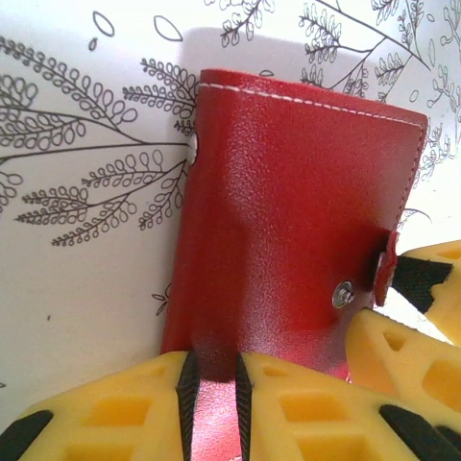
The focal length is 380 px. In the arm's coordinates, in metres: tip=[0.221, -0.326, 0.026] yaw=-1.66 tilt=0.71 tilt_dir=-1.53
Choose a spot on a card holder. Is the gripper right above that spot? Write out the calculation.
Card holder: pixel (282, 211)
Going straight down, the gripper lands at: (215, 367)
Error right in the image ≈ 0.017 m
Error up in the image ≈ 0.039 m
Image right, in the arm's axes = (cos(yaw), sin(yaw)) = (cos(-1.66), sin(-1.66)) = (-0.089, -0.996)
Image up, in the arm's axes = (-sin(yaw), cos(yaw)) = (0.996, -0.089)
Move = error right × image right + error up × image up = 0.017 × (-0.089, -0.996) + 0.039 × (0.996, -0.089) = (0.037, -0.020) m
Goal = tip + move = (0.221, -0.326) + (0.037, -0.020) = (0.258, -0.346) m
Distance to move = √(0.037² + (-0.020)²) = 0.042 m
Lined up (within 0.02 m)? 0.042 ≥ 0.02, so no
